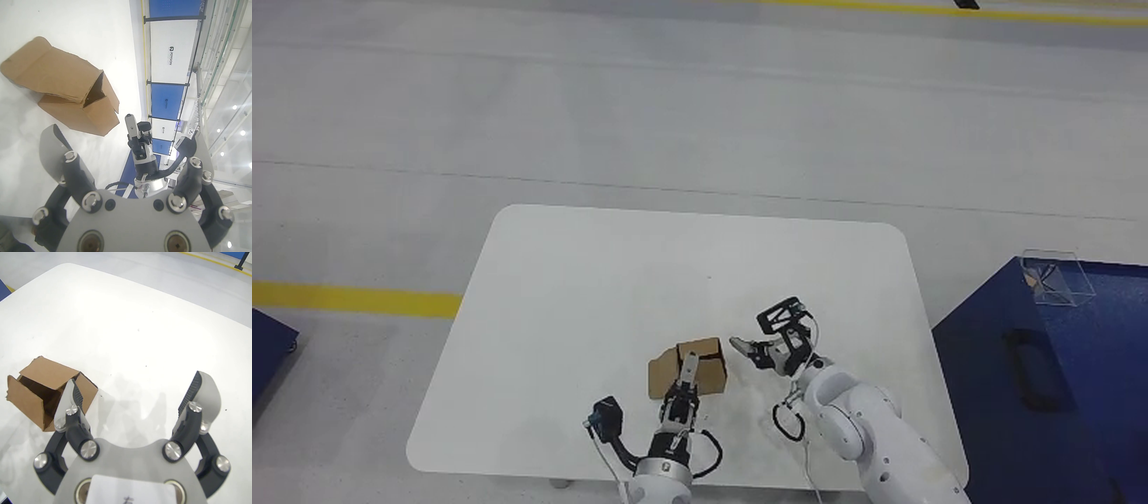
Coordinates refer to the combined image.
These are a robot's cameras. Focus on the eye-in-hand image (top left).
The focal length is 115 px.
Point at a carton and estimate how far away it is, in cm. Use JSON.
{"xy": [59, 71], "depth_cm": 14.7}
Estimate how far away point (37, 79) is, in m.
0.14
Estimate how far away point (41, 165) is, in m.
0.18
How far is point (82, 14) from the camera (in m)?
0.20
